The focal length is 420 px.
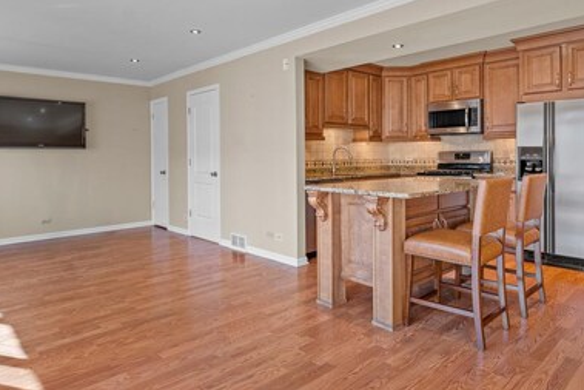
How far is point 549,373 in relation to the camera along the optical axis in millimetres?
2309

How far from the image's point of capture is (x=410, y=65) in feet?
19.0

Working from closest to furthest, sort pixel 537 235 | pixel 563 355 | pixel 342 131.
pixel 563 355 < pixel 537 235 < pixel 342 131

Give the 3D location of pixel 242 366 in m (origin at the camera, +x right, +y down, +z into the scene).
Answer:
(-0.27, 0.97, 2.58)

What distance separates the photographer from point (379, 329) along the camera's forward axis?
2985mm

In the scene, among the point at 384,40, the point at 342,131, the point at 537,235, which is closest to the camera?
the point at 537,235

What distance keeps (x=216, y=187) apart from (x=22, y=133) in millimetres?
2861

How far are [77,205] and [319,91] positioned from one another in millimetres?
4205

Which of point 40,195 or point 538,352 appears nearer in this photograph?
point 538,352

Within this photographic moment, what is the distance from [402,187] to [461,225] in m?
0.78

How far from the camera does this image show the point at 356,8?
3.65 m

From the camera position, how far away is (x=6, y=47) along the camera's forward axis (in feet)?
16.5

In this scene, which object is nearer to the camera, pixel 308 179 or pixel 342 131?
pixel 308 179

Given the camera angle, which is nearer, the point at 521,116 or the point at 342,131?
the point at 521,116

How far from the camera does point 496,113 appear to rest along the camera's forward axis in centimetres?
500

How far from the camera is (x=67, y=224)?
22.0ft

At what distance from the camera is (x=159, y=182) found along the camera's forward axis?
286 inches

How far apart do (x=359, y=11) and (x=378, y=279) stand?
2.34 meters

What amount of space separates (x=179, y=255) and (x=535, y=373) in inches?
160

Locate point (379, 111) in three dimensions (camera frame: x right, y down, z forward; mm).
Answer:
(1291, -1226, 6001)

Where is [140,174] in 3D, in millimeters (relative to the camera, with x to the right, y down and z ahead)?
(-2533, -375, 7349)

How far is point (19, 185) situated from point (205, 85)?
300 cm

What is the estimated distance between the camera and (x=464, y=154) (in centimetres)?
572
